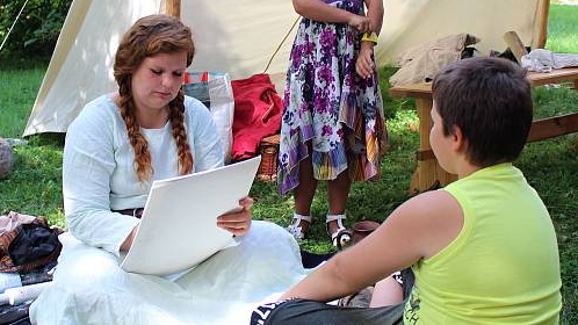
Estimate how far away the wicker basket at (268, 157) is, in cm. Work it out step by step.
Endpoints: (271, 135), (266, 181)
Real size: about 25.4 cm
Size in the image = sqrt((271 - 266)^2 + (181 - 135)^2) = 46 px
Focal length: about 840 px
Depth = focal length * real size / size in the image = 840 * 25.4 / 46 = 463.8 cm
